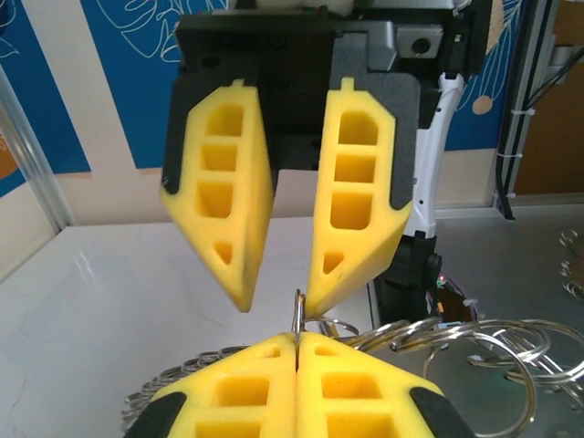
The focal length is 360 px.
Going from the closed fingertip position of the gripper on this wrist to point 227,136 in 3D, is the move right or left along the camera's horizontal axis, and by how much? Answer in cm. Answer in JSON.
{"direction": "left", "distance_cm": 2.1}

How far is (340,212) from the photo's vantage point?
4.02 inches

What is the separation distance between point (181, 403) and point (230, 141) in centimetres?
7.1

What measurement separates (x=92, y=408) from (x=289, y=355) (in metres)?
0.50

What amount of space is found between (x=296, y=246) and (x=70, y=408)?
42.9cm

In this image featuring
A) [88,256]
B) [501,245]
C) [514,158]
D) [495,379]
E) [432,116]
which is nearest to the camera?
[432,116]

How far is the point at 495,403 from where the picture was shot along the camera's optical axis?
1.330 feet

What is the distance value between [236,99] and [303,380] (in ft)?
0.27

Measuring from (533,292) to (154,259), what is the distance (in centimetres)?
66.8

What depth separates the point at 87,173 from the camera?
83.3 centimetres

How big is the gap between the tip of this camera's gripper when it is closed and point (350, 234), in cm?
3.4

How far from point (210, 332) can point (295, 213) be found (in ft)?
1.20

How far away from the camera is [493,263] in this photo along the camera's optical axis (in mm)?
608

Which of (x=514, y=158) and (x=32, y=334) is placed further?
(x=514, y=158)

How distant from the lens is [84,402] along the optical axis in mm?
459

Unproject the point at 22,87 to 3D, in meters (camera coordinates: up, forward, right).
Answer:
(0.274, 0.740, -0.563)

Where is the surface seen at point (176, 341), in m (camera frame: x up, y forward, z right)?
(-0.183, 0.531, -0.172)

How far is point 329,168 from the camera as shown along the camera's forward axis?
0.324ft

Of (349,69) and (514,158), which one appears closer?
(349,69)

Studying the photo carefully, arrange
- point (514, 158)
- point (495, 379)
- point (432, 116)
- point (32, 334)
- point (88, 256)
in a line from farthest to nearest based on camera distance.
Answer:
1. point (88, 256)
2. point (514, 158)
3. point (32, 334)
4. point (495, 379)
5. point (432, 116)

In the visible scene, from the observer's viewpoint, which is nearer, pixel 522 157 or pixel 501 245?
pixel 501 245

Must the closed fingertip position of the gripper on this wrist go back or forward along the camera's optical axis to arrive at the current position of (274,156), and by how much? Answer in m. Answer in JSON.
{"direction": "forward", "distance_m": 0.052}

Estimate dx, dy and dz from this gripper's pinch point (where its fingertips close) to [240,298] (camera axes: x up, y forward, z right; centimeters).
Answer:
(1.3, 0.4, -1.6)

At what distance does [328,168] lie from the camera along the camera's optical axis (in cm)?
9.9

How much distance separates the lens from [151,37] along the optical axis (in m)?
0.67

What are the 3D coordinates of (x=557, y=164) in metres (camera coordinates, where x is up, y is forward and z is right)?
(0.111, 0.735, 0.548)

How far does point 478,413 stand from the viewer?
397mm
